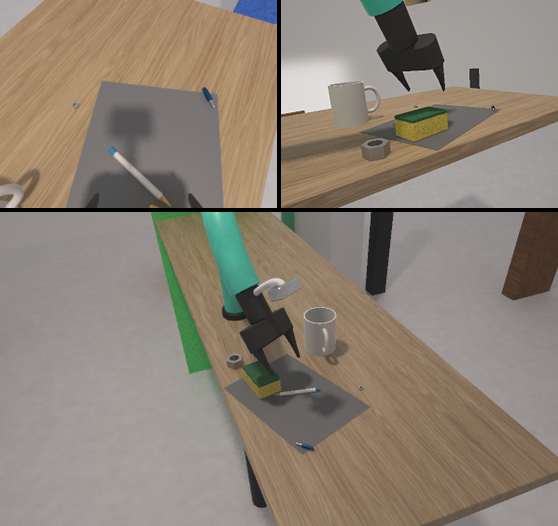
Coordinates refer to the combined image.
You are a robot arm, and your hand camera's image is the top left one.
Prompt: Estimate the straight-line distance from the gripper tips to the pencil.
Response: About 0.069 meters.

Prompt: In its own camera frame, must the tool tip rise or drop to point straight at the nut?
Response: Up.

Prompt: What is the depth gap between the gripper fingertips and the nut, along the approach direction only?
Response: About 0.126 meters.

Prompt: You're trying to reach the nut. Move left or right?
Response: Left.

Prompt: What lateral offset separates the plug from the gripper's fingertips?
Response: 0.107 meters to the right.

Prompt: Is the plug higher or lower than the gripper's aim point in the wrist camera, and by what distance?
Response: 0.082 meters up.

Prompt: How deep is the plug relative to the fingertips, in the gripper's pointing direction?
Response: About 0.132 meters.

